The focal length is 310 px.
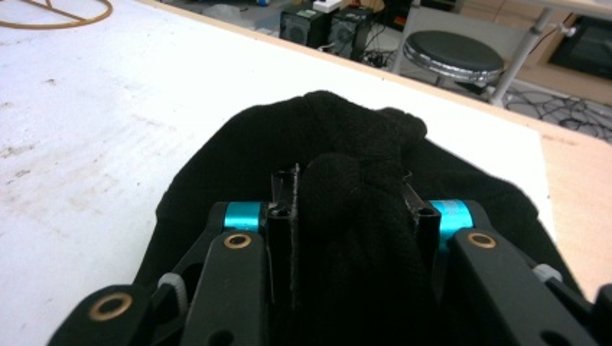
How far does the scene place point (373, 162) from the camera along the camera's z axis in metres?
0.105

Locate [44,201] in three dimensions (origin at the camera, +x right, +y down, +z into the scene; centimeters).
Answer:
(-17.9, 1.9, 21.3)

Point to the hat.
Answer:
[339, 130]

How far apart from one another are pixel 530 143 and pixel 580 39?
86.35 inches

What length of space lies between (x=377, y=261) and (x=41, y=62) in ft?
1.442

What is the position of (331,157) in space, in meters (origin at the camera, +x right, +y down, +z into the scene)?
(0.008, -0.005, 0.096)

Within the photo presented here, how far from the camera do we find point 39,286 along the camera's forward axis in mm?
172

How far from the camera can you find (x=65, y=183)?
227 millimetres

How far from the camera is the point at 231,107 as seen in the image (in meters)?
0.327

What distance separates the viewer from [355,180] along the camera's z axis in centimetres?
9.1

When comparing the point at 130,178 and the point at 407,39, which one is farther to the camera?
the point at 407,39

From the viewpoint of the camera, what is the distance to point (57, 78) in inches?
12.93

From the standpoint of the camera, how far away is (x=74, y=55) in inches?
14.53

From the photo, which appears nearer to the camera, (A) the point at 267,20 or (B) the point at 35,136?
(B) the point at 35,136

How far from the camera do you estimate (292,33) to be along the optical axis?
1567 millimetres

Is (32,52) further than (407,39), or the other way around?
(407,39)

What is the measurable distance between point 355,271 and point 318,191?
0.079 ft

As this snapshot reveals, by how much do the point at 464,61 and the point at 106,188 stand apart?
1000mm
